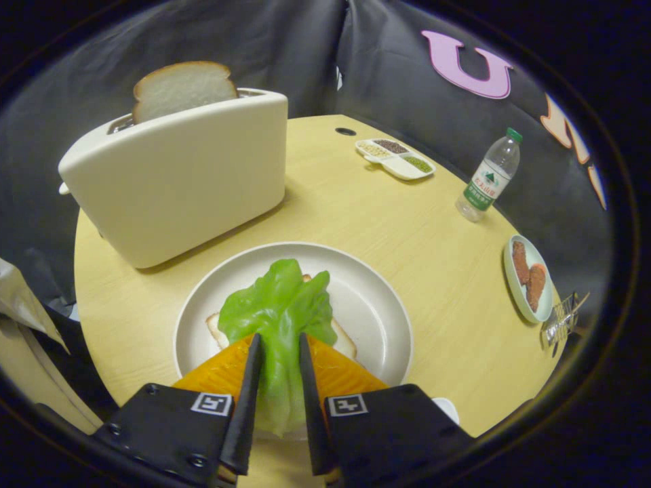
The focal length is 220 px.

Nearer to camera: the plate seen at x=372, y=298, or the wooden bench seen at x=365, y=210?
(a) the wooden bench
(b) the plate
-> (b) the plate
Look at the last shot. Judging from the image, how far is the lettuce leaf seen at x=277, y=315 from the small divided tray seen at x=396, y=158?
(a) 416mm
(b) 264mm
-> (a) 416mm
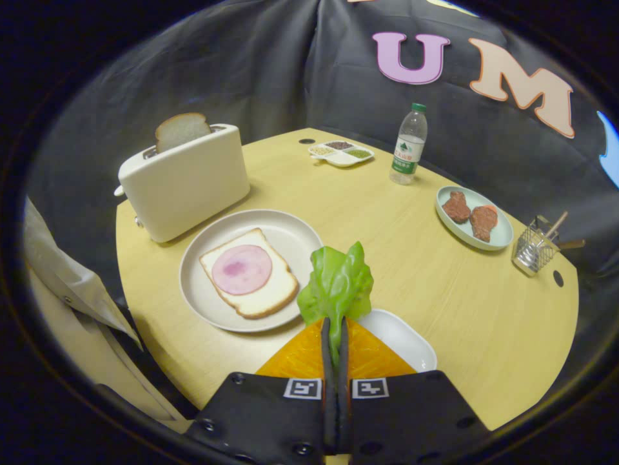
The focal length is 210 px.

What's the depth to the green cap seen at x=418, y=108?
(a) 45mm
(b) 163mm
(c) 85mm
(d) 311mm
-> (d) 311mm
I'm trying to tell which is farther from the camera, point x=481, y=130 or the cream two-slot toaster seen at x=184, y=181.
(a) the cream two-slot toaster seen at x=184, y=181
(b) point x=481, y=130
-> (b) point x=481, y=130
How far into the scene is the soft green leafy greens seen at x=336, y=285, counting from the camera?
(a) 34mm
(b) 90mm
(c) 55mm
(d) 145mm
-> (d) 145mm
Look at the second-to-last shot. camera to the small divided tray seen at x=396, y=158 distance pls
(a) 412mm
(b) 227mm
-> (a) 412mm
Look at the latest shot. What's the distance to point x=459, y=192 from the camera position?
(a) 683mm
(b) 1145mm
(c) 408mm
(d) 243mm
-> (c) 408mm
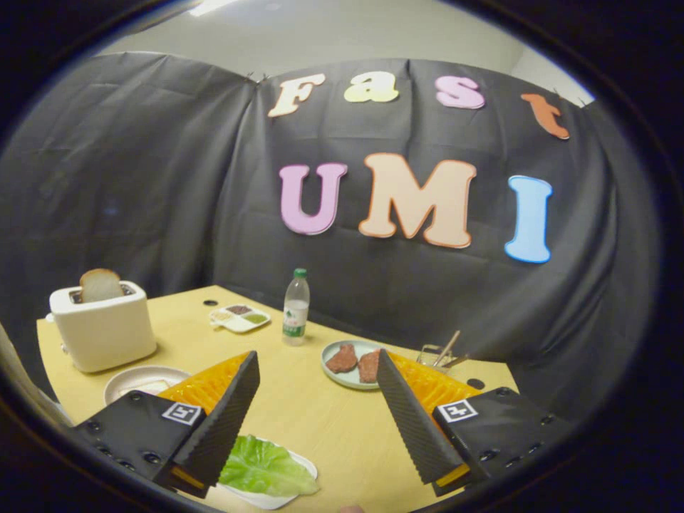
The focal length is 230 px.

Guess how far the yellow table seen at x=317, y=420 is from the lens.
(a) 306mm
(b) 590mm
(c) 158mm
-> (a) 306mm
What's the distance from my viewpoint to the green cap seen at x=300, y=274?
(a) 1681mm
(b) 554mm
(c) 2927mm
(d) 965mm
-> (b) 554mm
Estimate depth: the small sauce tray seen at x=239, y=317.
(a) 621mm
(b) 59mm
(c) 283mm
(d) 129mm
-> (a) 621mm
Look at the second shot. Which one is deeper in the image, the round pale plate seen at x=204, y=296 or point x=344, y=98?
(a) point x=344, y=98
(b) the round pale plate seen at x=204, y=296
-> (a) point x=344, y=98
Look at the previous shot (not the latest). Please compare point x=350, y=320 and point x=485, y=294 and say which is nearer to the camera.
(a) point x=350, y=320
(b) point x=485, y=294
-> (a) point x=350, y=320
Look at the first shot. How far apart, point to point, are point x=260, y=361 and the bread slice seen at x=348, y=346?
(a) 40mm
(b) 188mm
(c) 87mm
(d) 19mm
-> (c) 87mm
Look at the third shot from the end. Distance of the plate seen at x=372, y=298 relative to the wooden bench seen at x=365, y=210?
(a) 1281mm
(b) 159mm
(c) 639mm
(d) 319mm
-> (b) 159mm
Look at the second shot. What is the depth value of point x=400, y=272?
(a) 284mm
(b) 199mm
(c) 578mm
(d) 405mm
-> (a) 284mm
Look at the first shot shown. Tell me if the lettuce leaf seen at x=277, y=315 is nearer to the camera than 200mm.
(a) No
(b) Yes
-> (b) Yes
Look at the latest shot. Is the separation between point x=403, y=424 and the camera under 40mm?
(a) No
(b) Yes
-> (a) No
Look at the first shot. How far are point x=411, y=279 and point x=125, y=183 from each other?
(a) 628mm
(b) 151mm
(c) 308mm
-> (c) 308mm
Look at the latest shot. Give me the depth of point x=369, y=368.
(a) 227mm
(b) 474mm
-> (b) 474mm
